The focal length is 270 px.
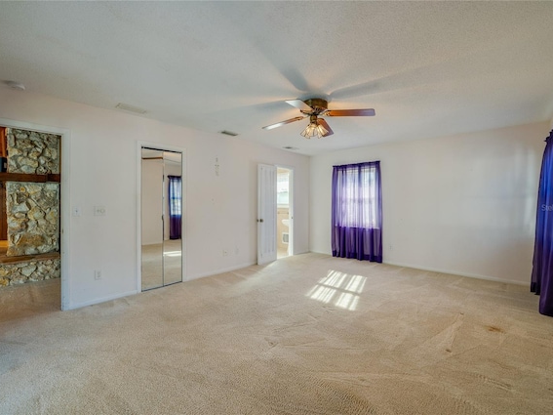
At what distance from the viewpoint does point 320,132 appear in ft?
11.0

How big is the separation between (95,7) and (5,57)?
4.10ft

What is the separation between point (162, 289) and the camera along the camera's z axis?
12.4 ft

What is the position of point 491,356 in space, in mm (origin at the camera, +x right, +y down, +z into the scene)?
(1768, 1234, 2282)

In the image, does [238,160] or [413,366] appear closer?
[413,366]

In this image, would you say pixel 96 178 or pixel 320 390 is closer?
pixel 320 390

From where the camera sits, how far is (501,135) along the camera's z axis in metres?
4.40

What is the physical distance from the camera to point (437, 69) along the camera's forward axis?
247cm

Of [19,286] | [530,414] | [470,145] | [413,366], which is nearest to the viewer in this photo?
[530,414]

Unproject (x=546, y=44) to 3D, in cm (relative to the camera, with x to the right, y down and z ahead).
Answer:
(204, -123, 210)

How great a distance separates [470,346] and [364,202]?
3602 mm

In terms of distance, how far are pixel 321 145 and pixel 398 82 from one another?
111 inches

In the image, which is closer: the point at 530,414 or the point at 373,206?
the point at 530,414

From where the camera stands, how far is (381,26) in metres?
1.86

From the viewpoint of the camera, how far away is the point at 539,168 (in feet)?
13.5

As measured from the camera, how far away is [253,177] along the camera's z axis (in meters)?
5.32

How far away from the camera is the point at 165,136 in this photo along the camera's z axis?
3992 millimetres

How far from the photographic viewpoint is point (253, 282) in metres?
4.18

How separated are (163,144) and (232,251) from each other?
7.35 ft

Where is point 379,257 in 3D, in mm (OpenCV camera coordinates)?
(2118, 1026, 5582)

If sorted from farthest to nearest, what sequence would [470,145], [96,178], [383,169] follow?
[383,169]
[470,145]
[96,178]

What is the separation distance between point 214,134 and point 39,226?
3.51m

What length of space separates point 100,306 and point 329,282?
318 centimetres
